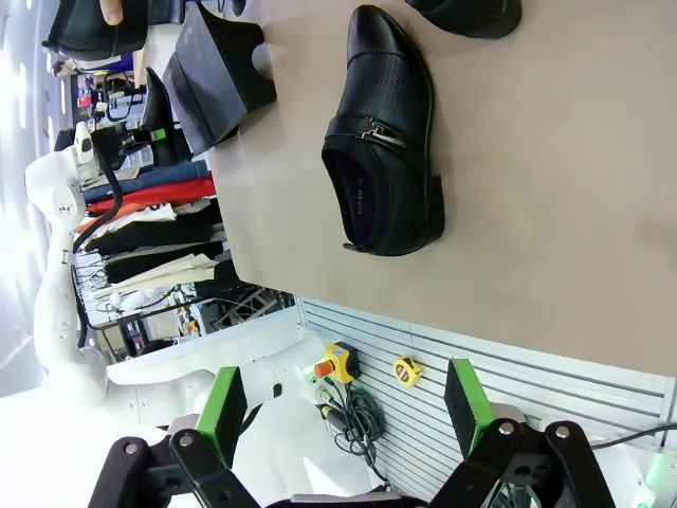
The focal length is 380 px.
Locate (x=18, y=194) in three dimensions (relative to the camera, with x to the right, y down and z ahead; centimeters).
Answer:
(-410.8, -84.8, 365.9)

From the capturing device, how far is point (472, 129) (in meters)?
0.330

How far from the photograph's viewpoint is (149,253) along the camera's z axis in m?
1.781

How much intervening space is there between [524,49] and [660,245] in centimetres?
18.8

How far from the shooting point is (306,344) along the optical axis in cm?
105.4

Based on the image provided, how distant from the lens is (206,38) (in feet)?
1.875

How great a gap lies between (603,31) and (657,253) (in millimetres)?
167

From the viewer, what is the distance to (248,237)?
951mm

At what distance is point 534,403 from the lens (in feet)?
1.641

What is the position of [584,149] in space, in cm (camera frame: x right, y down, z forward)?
(18.9, -8.5, 24.4)

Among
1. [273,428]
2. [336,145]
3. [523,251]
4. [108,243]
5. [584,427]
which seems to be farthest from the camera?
[273,428]

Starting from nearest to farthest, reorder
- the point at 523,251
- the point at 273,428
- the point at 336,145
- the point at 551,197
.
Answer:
the point at 551,197, the point at 523,251, the point at 336,145, the point at 273,428

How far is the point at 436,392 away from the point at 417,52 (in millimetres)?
598

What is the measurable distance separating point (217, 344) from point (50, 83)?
6.282 metres

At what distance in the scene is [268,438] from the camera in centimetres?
208.5

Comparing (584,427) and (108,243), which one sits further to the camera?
(108,243)

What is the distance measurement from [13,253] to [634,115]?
16.699ft

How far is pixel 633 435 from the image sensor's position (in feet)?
1.141

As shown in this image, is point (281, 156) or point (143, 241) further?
point (143, 241)

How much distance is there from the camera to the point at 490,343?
0.557 m

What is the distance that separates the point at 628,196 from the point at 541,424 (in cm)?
40.5

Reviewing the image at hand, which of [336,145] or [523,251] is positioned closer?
[523,251]

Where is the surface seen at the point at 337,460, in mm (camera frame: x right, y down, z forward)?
(-1, 662, 1153)
